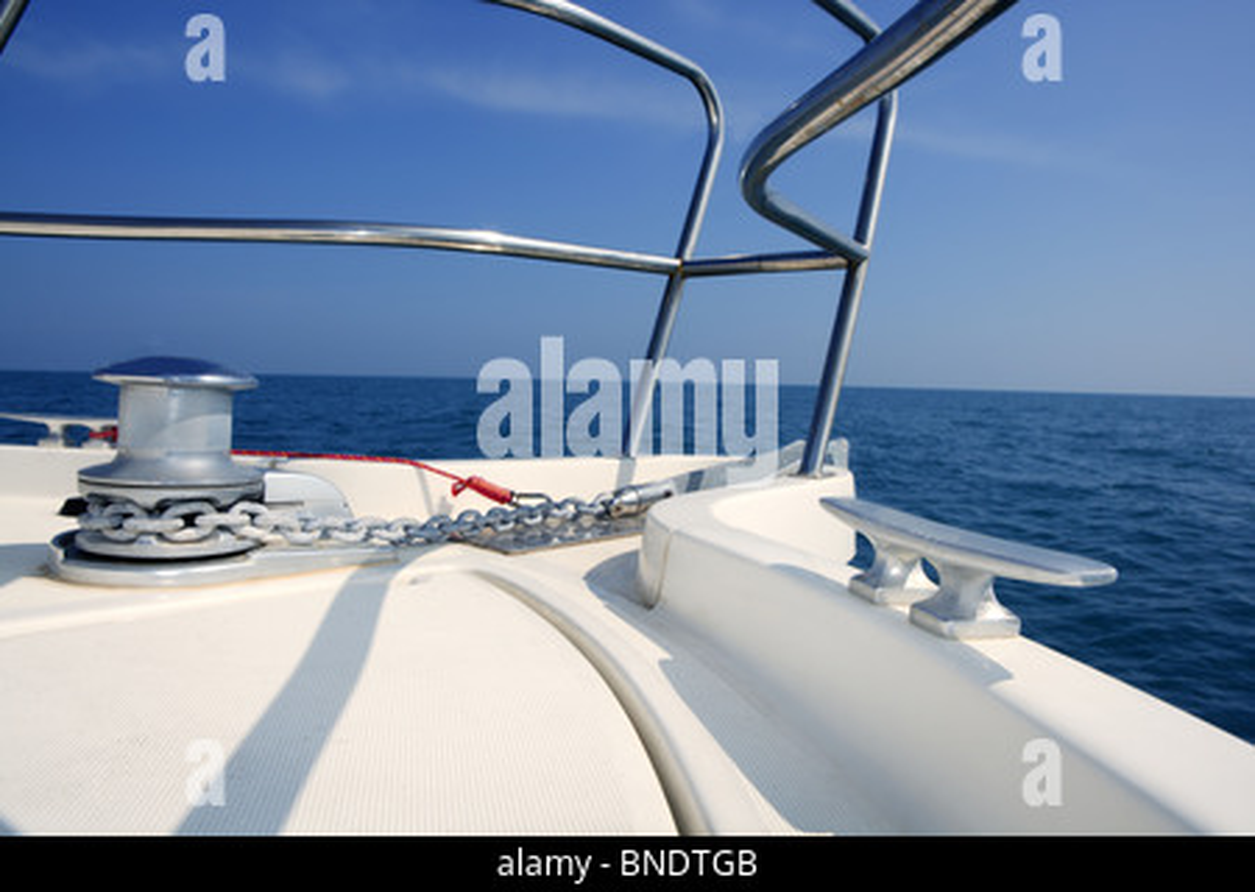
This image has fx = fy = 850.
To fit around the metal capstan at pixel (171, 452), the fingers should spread 22 cm.
